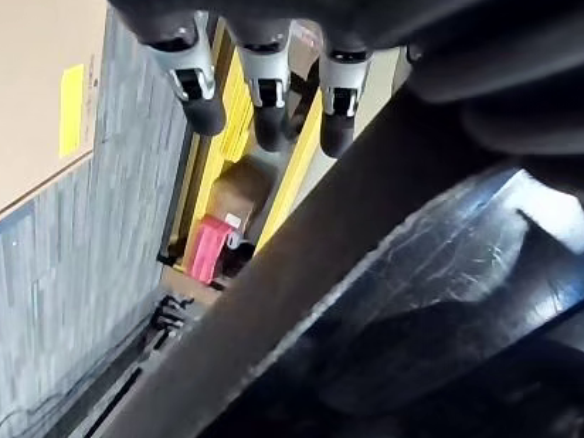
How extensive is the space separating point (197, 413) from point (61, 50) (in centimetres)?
49.9

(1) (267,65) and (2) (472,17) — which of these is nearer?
(2) (472,17)

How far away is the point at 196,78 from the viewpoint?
0.160m

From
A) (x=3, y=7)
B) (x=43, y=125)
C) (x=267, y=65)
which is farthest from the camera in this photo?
(x=43, y=125)

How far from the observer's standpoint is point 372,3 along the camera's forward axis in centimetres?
5.9

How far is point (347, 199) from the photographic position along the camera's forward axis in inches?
3.77

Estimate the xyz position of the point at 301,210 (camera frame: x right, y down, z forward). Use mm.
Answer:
(2, -2, 109)

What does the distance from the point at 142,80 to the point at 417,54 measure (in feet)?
4.913

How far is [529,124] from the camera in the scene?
58 millimetres

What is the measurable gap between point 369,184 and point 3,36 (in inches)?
16.57

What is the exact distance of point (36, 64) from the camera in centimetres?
46.4

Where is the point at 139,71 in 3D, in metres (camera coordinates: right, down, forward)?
(-0.453, -0.441, 1.394)

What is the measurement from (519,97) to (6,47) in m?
0.462

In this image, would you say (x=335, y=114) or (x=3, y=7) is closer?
(x=335, y=114)

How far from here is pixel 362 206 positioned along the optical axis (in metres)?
0.091

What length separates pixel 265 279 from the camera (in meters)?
0.105

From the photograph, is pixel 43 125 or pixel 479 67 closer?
pixel 479 67

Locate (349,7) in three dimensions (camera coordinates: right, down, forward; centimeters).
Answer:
(0.8, -3.0, 6.4)

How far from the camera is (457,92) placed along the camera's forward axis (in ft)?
0.194

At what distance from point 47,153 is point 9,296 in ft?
3.368

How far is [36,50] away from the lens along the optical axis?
45.1 cm

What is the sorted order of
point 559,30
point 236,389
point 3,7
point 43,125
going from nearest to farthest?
point 559,30, point 236,389, point 3,7, point 43,125
